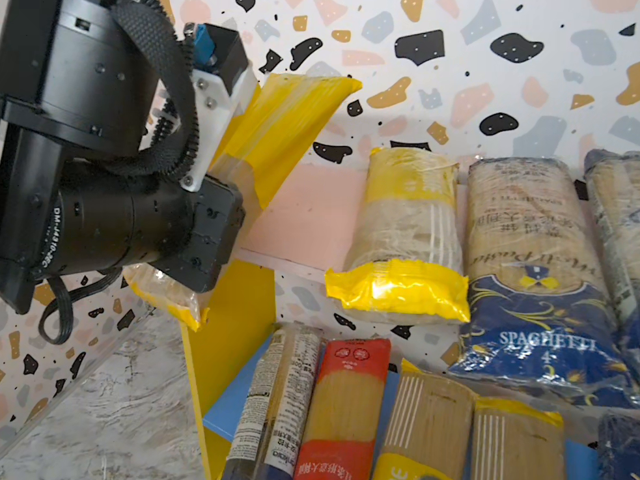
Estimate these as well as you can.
Input: Depth to the surface at (x=234, y=297), please. I need it in m. Number only.
Output: 0.56
Input: For the log: distance between the surface at (x=206, y=441) and the surface at (x=196, y=478)? I need it in m. Number only.
Output: 0.10
Input: Depth to the surface at (x=206, y=441), please. I need it in m. Number only.
Output: 0.57
Input: Give me the range from the camera to the surface at (x=568, y=32). I need it in m. Number only.
Output: 0.57
Input: In this picture, how far from the camera is the surface at (x=196, y=478)? I need it in m. Number only.
Output: 0.63
Input: Give me the depth of the surface at (x=464, y=404). I need it in m. Number only.
Output: 0.58
Input: Say the depth of the surface at (x=583, y=35). I need it in m. Number only.
Output: 0.56
